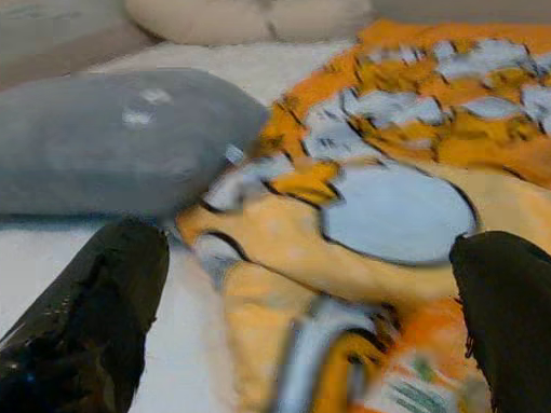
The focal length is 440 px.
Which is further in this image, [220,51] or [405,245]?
[220,51]

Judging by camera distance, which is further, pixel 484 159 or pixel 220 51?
pixel 220 51

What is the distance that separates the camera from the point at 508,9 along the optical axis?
0.90 m

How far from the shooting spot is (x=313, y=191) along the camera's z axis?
1.079 feet

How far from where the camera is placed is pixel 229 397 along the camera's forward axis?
28.8 cm

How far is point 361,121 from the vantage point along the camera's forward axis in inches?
23.05

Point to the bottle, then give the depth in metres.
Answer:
(374, 409), 0.207 metres

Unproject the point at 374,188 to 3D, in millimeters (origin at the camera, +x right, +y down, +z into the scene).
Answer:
(76, -14, 335)

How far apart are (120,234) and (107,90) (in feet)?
1.33

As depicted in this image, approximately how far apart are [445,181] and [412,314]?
133 mm

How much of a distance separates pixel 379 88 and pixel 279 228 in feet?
1.56

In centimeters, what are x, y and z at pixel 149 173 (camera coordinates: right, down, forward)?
(-11.3, -3.0, 39.5)

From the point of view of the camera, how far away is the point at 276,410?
0.23 m

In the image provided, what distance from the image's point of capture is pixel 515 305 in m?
0.08

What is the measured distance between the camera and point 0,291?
1.391ft

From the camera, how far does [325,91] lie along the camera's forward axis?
2.379 feet

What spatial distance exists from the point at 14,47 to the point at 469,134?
981 millimetres

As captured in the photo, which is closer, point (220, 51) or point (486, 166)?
point (486, 166)
